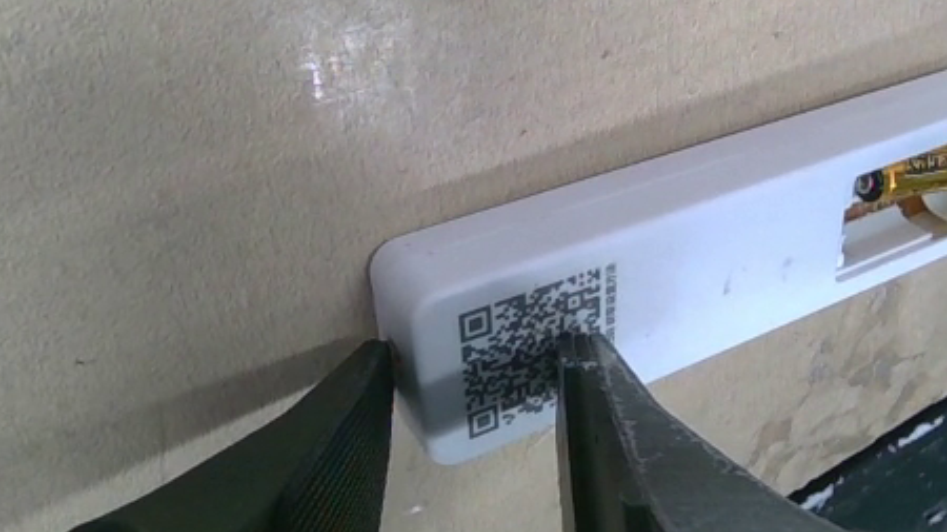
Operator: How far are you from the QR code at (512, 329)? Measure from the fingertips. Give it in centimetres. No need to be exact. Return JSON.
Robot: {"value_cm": 1}
